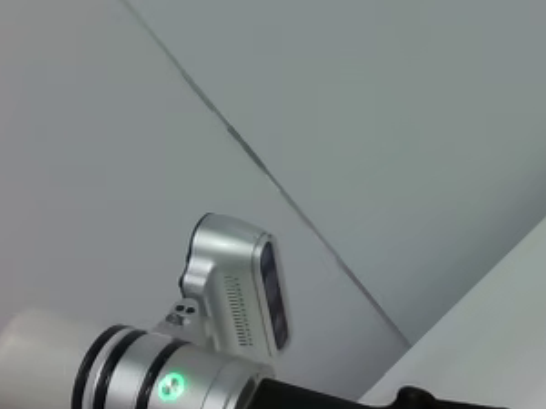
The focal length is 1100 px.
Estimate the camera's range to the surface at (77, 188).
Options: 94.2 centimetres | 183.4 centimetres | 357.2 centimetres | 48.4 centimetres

94.2 centimetres

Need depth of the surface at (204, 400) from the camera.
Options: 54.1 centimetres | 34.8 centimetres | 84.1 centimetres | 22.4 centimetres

54.1 centimetres

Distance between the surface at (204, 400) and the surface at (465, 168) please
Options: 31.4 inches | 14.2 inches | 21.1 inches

21.1 inches

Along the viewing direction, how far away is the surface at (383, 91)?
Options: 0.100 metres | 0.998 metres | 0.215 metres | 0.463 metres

0.998 metres

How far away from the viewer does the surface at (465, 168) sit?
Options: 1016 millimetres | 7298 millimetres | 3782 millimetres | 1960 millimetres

1016 millimetres

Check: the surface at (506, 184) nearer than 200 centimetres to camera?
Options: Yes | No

Yes

